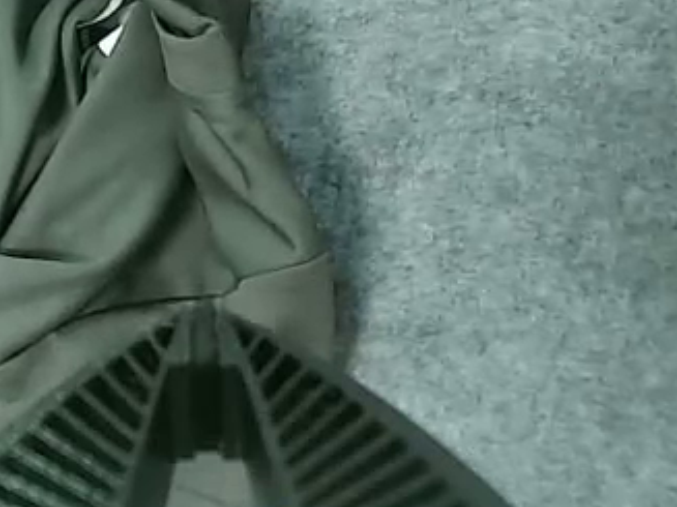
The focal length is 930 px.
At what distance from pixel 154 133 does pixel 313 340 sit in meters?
0.081

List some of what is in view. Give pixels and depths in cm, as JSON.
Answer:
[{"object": "crumpled olive shirt", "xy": [30, 174], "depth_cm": 28.3}]

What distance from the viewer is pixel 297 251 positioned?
0.878 ft

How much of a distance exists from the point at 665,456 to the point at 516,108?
0.115 metres

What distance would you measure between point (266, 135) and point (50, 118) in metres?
0.072

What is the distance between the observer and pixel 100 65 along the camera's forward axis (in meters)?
0.291

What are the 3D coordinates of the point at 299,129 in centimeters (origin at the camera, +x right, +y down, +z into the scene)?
(-1.3, -4.2, 31.1)

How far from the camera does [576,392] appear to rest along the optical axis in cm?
29.8

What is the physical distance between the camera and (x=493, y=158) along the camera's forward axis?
305mm

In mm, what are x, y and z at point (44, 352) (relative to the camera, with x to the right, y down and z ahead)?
(-91, 31, 288)

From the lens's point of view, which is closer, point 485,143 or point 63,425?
point 63,425

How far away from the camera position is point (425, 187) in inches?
12.03

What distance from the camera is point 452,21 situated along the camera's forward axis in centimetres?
31.0

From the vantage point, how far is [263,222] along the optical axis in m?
0.271

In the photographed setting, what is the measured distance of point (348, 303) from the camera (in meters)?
0.305

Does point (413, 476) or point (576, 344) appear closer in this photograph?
point (413, 476)

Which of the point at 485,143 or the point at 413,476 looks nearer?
the point at 413,476
